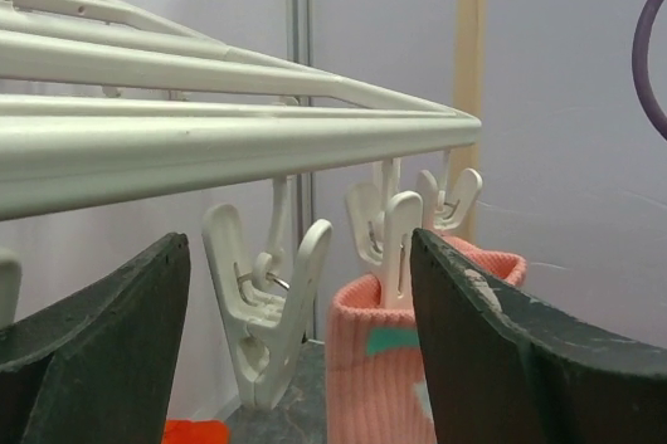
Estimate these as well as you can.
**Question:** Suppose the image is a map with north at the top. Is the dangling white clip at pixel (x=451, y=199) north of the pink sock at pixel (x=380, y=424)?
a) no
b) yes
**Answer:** b

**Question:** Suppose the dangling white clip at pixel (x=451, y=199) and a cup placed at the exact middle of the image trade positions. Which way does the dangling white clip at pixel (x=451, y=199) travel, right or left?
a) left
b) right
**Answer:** a

